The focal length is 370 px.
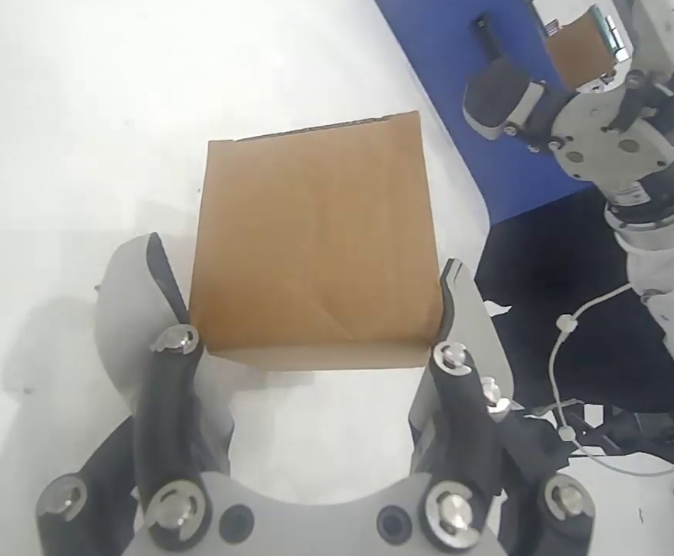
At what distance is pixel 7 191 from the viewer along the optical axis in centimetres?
13.4

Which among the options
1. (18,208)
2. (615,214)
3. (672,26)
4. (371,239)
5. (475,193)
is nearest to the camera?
(371,239)

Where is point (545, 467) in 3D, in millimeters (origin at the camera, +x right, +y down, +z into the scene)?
(43, 39, 77)

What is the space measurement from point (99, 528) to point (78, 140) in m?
0.161

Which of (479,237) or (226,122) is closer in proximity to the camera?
(226,122)

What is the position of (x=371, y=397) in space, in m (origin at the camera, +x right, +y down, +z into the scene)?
(0.023, 0.080, 0.253)

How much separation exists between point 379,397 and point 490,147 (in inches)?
16.83

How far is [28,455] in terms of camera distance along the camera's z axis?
0.117m

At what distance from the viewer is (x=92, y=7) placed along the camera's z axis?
182 mm

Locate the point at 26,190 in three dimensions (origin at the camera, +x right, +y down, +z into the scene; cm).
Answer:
(-12.6, -3.5, 13.9)

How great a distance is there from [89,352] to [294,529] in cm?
12.2

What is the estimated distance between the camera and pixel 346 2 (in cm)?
42.7

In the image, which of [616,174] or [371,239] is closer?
[371,239]

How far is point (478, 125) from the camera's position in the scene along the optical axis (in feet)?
0.916

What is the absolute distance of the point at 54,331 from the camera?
0.133 metres

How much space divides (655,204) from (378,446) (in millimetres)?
249

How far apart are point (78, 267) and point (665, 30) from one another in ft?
0.967

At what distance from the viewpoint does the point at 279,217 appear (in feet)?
0.375

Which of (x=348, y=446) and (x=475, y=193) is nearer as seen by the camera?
(x=348, y=446)

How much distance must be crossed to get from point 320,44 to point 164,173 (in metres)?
0.247

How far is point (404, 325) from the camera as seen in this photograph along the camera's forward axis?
0.104 m

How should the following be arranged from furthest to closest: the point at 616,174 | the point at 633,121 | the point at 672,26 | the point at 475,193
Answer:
the point at 475,193 → the point at 616,174 → the point at 633,121 → the point at 672,26

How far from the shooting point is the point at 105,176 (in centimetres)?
16.4
